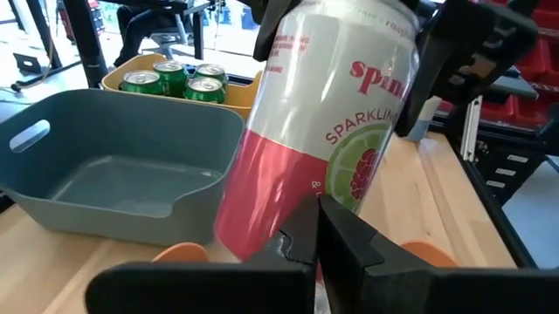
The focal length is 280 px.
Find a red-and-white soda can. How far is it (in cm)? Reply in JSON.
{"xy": [342, 64], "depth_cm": 10.3}
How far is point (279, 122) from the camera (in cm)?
11.1
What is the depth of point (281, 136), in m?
0.111
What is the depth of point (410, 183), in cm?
53.0
